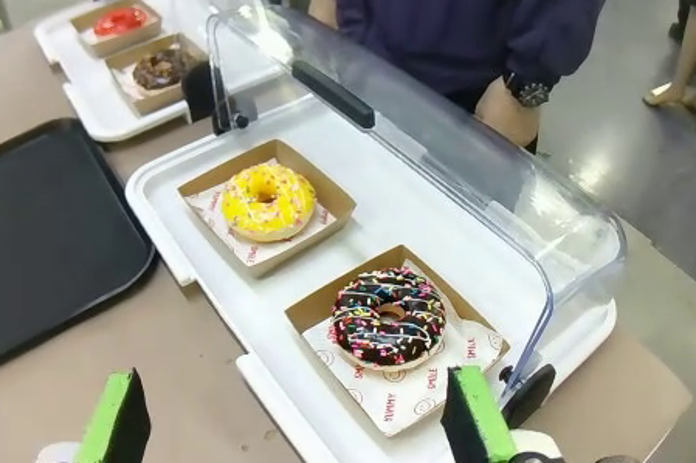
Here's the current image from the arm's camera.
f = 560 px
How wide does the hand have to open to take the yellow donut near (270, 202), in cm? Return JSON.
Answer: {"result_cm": 9.3}
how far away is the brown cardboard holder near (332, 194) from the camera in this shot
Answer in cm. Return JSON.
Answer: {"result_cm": 56.7}
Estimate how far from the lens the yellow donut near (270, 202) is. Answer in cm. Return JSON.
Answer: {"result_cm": 57.5}
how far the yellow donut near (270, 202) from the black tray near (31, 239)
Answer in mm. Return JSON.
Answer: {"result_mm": 278}
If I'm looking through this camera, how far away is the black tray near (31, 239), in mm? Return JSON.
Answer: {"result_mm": 569}
